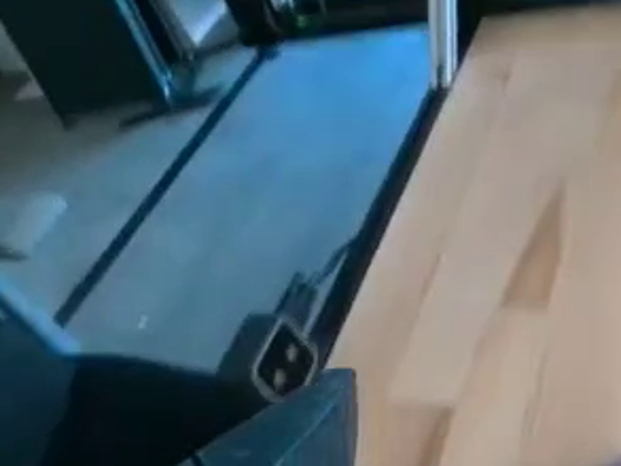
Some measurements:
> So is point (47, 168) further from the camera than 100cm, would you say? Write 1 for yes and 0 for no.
1
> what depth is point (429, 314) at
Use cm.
approx. 42.9cm
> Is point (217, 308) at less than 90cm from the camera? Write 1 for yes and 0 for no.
0
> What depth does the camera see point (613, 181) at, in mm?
approx. 440mm
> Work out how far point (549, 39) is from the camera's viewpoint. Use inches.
approx. 23.3in
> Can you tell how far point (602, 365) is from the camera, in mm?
approx. 347mm
